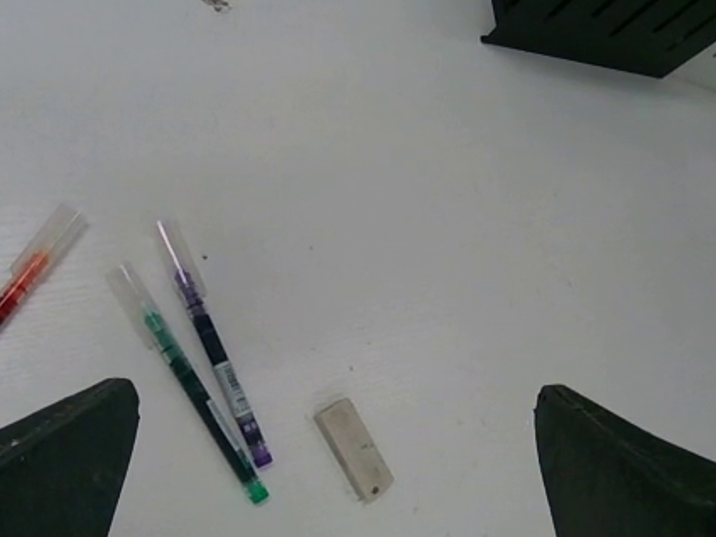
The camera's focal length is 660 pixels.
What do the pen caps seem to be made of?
They seem to be made of clear plastic.
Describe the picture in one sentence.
A gripper's two dark fingers are over a white surface with three capped pens, a small pale rectangular block and part of a black slotted object.
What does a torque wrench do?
It tightens a bolt or nut to a set amount of torque.
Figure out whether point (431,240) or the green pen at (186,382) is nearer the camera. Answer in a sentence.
From the camera's viewpoint, the closer of the green pen at (186,382) and point (431,240) is the green pen at (186,382).
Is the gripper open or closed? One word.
Open
